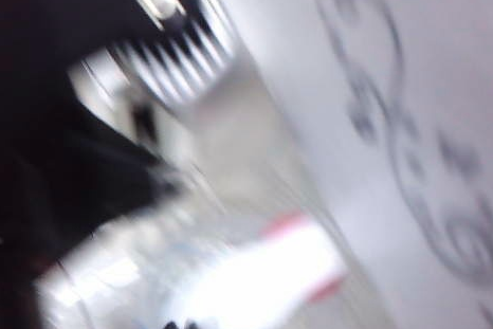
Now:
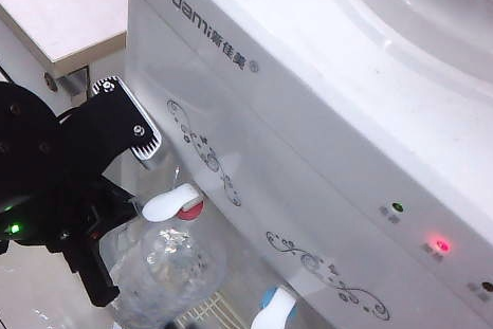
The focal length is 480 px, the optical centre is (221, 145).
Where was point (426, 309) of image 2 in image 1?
out of view
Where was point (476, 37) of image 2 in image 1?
out of view
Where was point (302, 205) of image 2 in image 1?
out of view
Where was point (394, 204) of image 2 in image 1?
out of view
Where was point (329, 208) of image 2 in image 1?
out of view
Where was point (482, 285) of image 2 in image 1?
out of view
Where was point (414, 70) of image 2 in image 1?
out of view
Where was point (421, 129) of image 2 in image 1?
out of view
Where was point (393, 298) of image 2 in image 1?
out of view
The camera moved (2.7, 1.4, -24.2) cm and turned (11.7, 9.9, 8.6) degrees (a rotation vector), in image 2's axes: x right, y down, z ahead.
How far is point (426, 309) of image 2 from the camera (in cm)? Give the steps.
Match in image 1: out of view, so can't triangulate
Depth: about 23.7 cm
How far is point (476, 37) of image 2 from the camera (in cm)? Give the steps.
Match in image 1: out of view, so can't triangulate
Depth: about 22.6 cm
